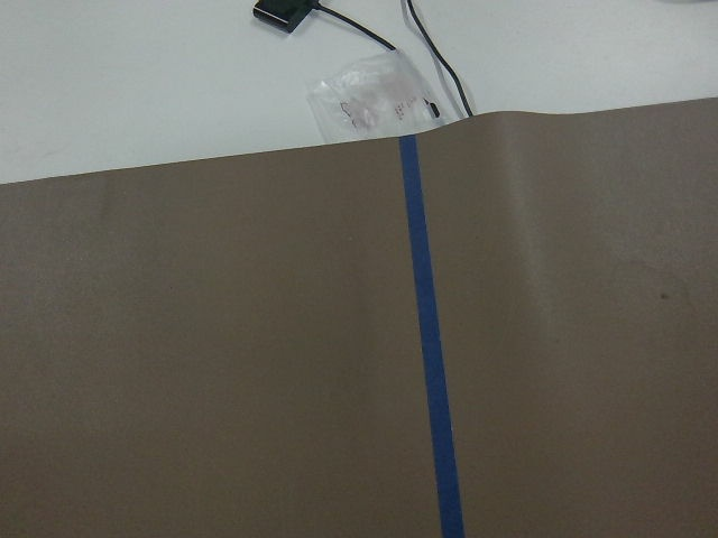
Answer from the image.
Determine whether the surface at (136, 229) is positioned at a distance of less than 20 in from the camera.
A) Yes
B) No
A) Yes
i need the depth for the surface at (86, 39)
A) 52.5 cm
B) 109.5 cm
A) 52.5 cm
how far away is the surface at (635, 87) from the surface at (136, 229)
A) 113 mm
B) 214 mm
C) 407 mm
C) 407 mm
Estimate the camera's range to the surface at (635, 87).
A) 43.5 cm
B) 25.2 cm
A) 43.5 cm
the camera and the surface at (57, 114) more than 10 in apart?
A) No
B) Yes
B) Yes
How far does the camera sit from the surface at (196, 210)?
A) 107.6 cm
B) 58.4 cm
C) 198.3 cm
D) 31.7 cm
D) 31.7 cm
